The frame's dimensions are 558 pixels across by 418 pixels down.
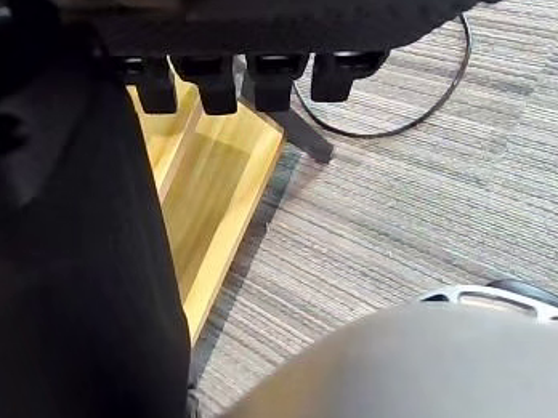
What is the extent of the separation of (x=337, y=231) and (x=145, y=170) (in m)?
0.56

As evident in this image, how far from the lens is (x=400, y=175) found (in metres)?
0.60

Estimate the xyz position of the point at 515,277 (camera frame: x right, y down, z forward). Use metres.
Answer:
(0.244, 0.071, 0.540)

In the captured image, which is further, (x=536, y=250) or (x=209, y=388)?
(x=209, y=388)

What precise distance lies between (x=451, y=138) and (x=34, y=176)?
58.4cm

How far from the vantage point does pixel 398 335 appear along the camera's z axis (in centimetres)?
9.9

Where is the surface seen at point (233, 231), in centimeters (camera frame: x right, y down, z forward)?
(-5.5, 2.7, 56.8)

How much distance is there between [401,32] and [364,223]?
54.3cm

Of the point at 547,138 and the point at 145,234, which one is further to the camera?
the point at 547,138

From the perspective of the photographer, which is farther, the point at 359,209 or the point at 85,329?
the point at 359,209

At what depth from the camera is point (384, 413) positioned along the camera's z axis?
76 mm

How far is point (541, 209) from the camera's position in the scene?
21.29 inches

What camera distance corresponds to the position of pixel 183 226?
0.57 meters

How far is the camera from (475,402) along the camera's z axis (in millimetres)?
81

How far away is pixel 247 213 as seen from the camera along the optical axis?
0.56 m

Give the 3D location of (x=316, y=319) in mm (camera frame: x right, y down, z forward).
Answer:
(45, 136, 612)

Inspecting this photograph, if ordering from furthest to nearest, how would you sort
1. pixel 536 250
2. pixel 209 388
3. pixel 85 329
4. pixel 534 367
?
pixel 209 388, pixel 536 250, pixel 534 367, pixel 85 329

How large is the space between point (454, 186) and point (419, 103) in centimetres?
11.0

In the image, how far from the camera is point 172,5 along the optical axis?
5.6 centimetres

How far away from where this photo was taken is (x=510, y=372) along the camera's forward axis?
86 mm

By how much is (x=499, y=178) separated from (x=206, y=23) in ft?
1.82

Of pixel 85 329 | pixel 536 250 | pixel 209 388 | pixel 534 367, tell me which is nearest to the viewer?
pixel 85 329

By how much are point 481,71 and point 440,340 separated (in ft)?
1.84
